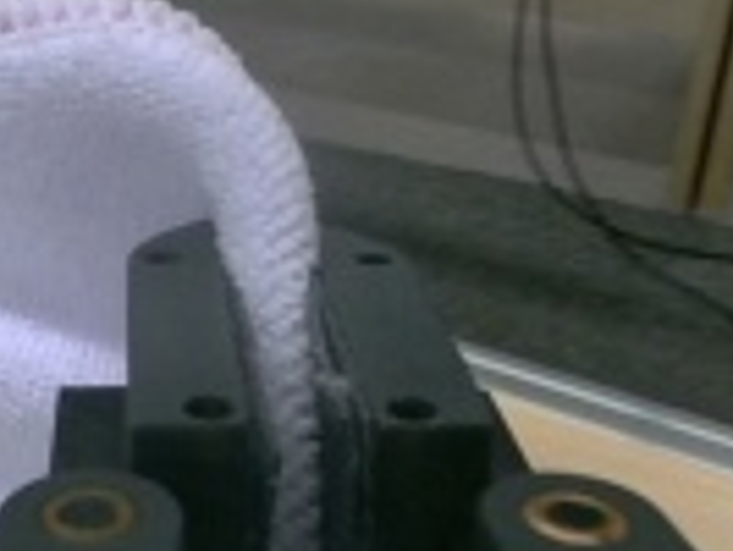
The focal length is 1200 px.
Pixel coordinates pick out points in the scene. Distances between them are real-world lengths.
How far does pixel (234, 239) sit from pixel (708, 333)? Round it.
138 cm
How far does pixel (471, 322) sit from pixel (509, 344)? Round it.
5 cm
How far does pixel (410, 68) sit from pixel (388, 13)? Round it.
8 cm
Find which of pixel (410, 68) and pixel (509, 344) lies farther from the camera.
pixel (410, 68)
What's the distance from my viewpoint to pixel (708, 333)? Round it.
143 cm
